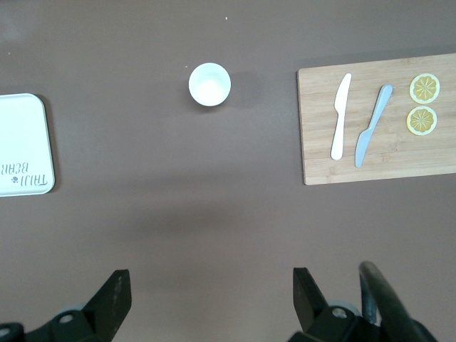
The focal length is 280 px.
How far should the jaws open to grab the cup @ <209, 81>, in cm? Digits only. 7.6
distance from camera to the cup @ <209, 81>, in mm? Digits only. 535
